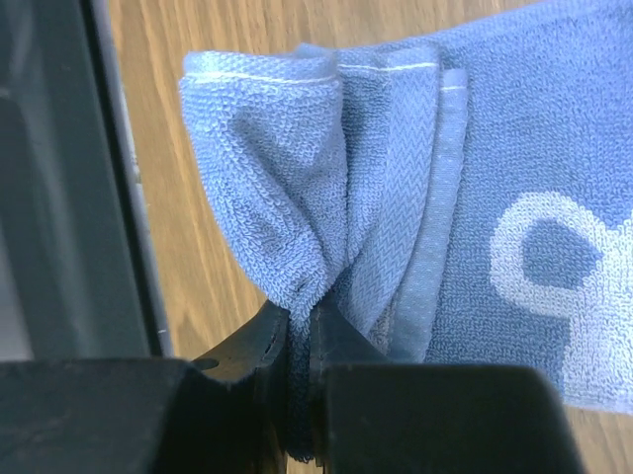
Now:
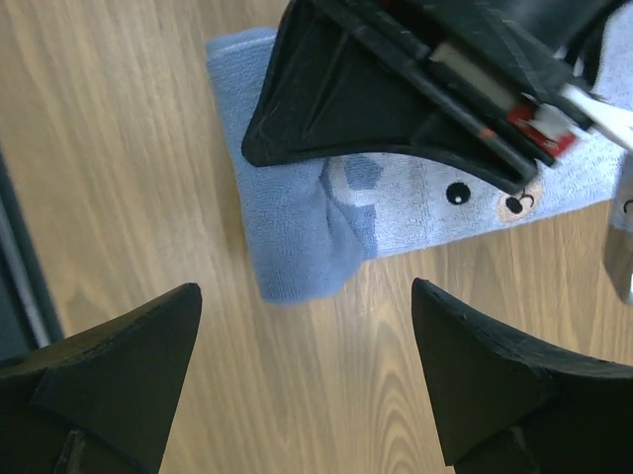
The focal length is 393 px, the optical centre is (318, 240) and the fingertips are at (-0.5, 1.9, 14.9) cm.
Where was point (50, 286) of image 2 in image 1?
[166, 307]
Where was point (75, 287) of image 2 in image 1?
[184, 312]
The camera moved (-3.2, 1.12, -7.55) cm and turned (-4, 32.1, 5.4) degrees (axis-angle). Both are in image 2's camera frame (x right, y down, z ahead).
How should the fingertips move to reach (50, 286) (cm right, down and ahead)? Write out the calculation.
In image 1: (166, 307)
Lens distortion: small
Without the rotation = (166, 307) rotated by (4, -32.1, -5.4) degrees = (-189, 342)
Shift in x = -189 - 50 = -239 px
Pixels from centre = -189 - 318 = -507 px
Depth = (focal length * move right - pixels from centre * move ahead) / shift = (393 * (-3.2) - (-507) * (-7.55)) / (-239) = (-1257.6 - 3827.85) / (-239) = -5085.45 / (-239) = 21.3 cm
Right of the camera: about -14.7 cm
Down from the camera: about 2.6 cm
Offset = (right, down, depth) - fingertips = (-14.7, 2.6, 21.3) - (-0.5, 1.9, 14.9) = (-14.2, 0.7, 6.4) cm
Between the fingers? no
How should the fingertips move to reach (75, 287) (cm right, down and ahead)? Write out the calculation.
In image 1: (184, 312)
Lens distortion: small
Without the rotation = (184, 312) rotated by (4, -32.1, -5.4) degrees = (-148, 343)
Shift in x = -148 - 75 = -223 px
Pixels from centre = -148 - 318 = -466 px
Depth = (focal length * move right - pixels from centre * move ahead) / shift = (393 * (-3.2) - (-466) * (-7.55)) / (-223) = (-1257.6 - 3518.3) / (-223) = -4775.9 / (-223) = 21.4 cm
Right of the camera: about -13.4 cm
Down from the camera: about 2.6 cm
Offset = (right, down, depth) - fingertips = (-13.4, 2.6, 21.4) - (-0.5, 1.9, 14.9) = (-12.9, 0.7, 6.5) cm
Between the fingers? no
